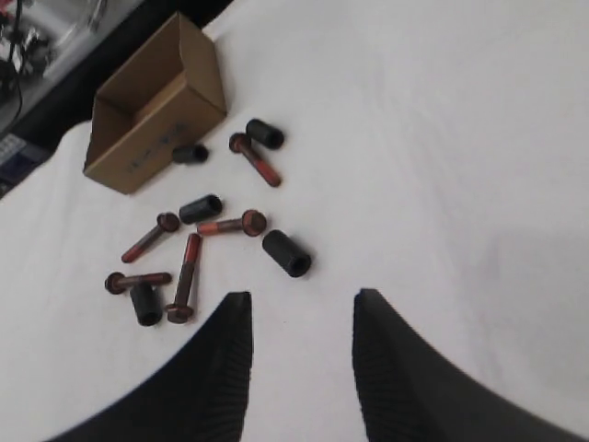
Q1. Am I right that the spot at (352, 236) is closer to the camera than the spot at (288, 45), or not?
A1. yes

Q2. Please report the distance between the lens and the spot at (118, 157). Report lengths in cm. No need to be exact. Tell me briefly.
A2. 46 cm or so.

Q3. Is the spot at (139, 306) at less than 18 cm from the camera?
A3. no

